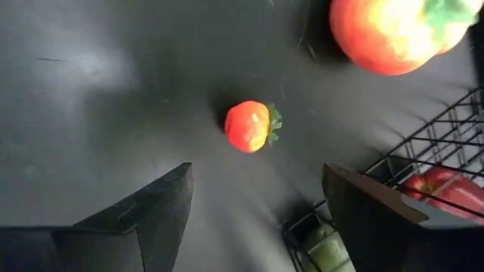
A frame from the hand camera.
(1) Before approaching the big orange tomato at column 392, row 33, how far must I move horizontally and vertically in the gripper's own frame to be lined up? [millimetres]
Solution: Right by 74 mm, up by 61 mm
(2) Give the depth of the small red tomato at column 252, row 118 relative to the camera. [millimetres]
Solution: Roughly 153 mm
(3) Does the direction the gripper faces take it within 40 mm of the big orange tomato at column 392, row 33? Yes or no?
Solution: No
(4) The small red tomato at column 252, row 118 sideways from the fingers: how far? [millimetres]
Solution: Left by 3 mm
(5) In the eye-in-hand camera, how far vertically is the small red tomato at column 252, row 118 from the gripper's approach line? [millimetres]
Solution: Up by 12 mm
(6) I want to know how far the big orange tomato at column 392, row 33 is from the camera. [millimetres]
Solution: Roughly 137 mm
